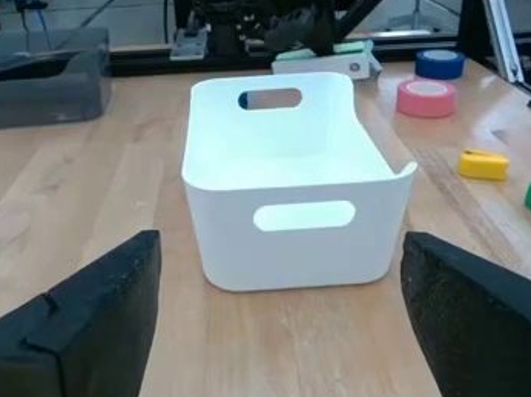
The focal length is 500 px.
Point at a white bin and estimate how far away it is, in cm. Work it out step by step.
Position in the image: (290, 186)
Endpoints: (184, 188), (415, 173)
Size in pixels = sqrt((415 - 184)**2 + (188 - 173)**2) = 231 px
Actual size ~ 13.1 cm
Depth = focal length * actual size / size in pixels = 500 * 13.1 / 231 = 28.4 cm
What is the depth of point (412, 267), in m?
0.099
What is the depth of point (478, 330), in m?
0.077
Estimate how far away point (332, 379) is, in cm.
26.1
